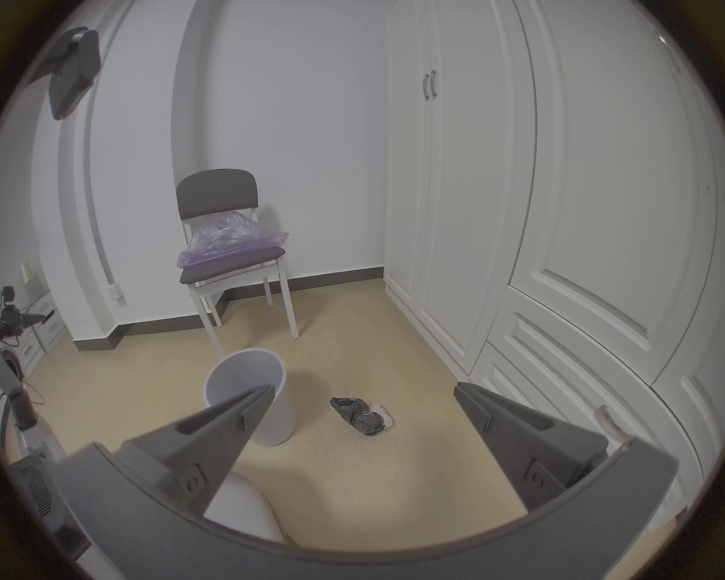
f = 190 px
In camera coordinates, pixel (392,468) has a depth of 43 centimeters.
In camera coordinates, pixel (435,338) has a depth of 80 centimeters.
In camera coordinates, pixel (478,401) has a depth of 7 centimeters.
In camera coordinates, pixel (214,180) has a depth of 68 centimeters.
In camera coordinates, pixel (221,328) has a depth of 94 centimeters.
In camera coordinates, pixel (305,459) has a depth of 44 centimeters.
From the lens, pixel (344,308) is about 112 centimeters away.
